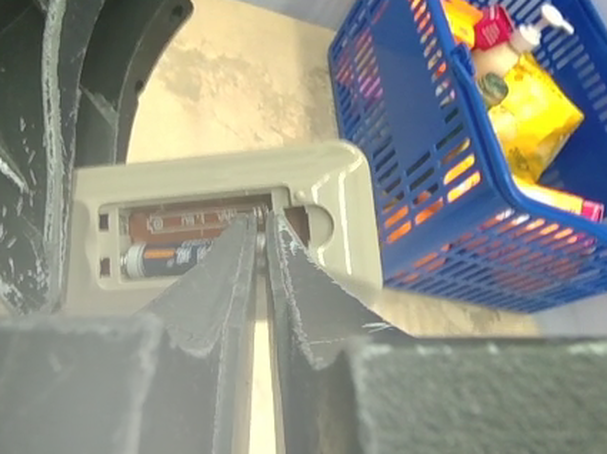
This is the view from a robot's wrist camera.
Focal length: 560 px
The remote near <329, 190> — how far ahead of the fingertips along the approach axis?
0.7 cm

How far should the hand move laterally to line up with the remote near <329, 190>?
Right: 1.8 cm

